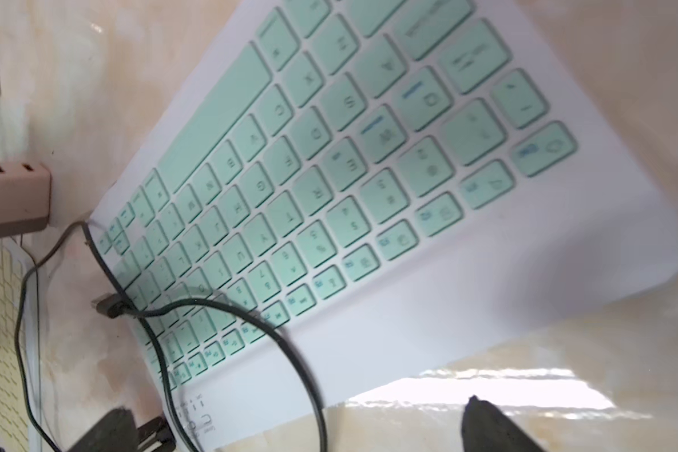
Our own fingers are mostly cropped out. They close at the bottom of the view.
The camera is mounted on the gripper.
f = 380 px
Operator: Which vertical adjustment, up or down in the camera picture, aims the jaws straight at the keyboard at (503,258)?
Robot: Up.
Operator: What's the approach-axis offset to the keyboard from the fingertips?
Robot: 1.6 inches.
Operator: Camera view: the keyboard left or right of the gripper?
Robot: Right.
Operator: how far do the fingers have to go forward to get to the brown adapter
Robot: 6.9 inches.
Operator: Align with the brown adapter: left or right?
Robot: Left.
